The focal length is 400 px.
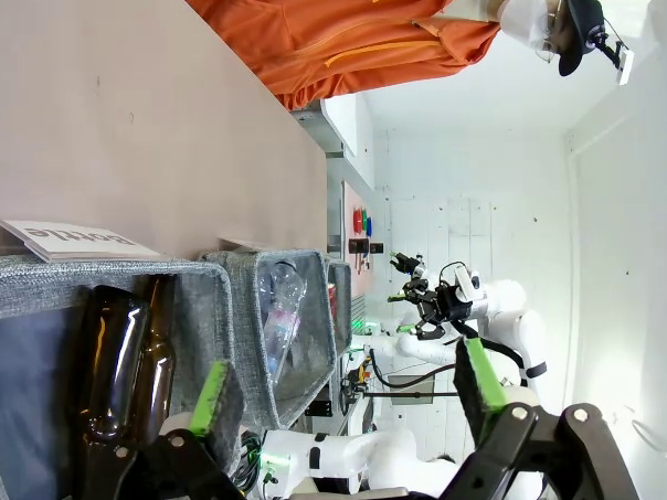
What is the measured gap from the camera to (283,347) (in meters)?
0.677

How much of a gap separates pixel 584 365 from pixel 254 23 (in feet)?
11.242

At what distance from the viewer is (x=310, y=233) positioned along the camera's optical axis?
974 millimetres

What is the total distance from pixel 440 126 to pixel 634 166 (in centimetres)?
172.6

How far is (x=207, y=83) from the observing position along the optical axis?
1.580ft

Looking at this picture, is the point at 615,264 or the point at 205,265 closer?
the point at 205,265

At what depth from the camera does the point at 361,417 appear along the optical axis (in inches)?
85.86

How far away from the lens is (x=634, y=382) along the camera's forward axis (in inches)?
79.16

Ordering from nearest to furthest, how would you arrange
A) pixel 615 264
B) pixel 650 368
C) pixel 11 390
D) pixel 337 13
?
pixel 11 390 < pixel 337 13 < pixel 650 368 < pixel 615 264

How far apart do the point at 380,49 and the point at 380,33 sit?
0.133 feet

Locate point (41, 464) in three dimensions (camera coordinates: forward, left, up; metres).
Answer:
(0.212, 0.220, -0.161)

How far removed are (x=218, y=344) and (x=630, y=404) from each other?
2832mm

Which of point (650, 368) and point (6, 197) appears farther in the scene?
point (650, 368)

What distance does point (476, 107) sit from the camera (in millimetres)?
2884

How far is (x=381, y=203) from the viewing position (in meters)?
3.649

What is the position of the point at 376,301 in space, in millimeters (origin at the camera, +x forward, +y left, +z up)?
(3575, -384, -467)

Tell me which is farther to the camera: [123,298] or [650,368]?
[650,368]

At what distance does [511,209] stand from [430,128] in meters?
1.031

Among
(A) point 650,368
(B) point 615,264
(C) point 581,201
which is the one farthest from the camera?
(C) point 581,201

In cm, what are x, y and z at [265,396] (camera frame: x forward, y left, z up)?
(42.6, 7.6, -16.5)

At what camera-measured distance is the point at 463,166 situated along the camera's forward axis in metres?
3.485

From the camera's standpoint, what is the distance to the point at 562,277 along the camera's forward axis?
3160 millimetres

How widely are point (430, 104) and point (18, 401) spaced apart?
3.184 m
